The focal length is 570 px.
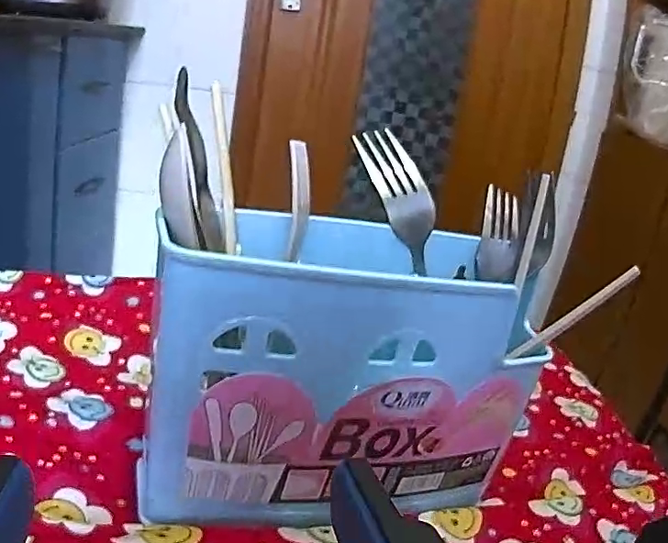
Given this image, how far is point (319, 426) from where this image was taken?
224 millimetres

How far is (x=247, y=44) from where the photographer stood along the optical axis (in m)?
1.298

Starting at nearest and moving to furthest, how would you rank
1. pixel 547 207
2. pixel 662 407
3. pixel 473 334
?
pixel 473 334, pixel 547 207, pixel 662 407

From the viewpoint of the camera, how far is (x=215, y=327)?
0.200m

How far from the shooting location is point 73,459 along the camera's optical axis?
0.259 metres

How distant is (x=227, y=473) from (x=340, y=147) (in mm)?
1246

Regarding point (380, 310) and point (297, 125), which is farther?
point (297, 125)

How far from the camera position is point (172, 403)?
0.210m

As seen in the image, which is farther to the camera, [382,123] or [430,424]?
[382,123]

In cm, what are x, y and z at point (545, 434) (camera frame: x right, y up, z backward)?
(16.2, -11.3, -38.9)

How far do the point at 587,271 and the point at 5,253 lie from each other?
1243 millimetres

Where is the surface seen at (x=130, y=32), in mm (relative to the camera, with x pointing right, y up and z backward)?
(-462, 595, -1236)

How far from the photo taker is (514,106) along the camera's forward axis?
1382 millimetres

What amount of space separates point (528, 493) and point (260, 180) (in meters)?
1.205

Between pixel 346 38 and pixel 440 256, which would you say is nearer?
pixel 440 256

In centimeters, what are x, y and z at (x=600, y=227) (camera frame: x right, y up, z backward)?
(64.0, 11.1, -124.0)

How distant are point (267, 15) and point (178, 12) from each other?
0.226 metres

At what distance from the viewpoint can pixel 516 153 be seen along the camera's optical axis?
4.671 ft

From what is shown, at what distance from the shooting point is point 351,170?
1429mm

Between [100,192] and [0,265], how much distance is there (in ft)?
1.618

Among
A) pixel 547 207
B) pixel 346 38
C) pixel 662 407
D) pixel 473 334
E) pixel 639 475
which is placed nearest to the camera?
pixel 473 334

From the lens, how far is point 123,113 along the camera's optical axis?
1367 mm

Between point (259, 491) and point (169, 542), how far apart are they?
0.045 metres
